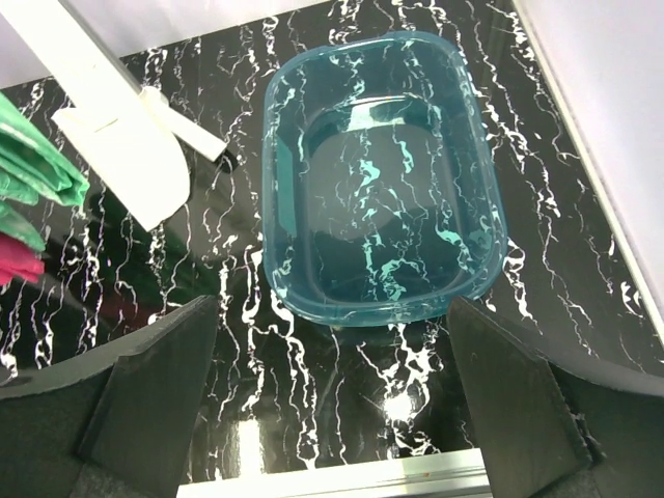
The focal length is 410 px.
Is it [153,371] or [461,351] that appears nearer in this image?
[153,371]

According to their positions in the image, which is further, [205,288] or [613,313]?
[205,288]

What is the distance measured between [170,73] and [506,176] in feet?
1.88

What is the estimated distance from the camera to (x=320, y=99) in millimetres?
595

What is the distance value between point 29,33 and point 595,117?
2.321ft

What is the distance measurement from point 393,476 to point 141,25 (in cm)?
78.2

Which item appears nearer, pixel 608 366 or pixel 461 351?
pixel 608 366

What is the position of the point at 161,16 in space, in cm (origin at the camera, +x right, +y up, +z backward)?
(-29.5, 40.1, -67.8)

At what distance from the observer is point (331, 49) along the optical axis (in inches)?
20.99

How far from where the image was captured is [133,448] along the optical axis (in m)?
0.09

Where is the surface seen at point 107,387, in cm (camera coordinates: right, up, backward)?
(-4.5, -2.6, -7.8)

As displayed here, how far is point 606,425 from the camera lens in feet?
0.20

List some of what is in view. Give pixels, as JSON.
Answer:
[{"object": "blue see-through tub", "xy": [302, 136]}]

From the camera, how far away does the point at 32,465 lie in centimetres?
6.1

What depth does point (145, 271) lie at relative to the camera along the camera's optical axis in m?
0.56

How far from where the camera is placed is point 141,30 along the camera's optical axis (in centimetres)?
69.7

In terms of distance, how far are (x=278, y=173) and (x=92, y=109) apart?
368mm

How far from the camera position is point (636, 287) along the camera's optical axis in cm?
43.4
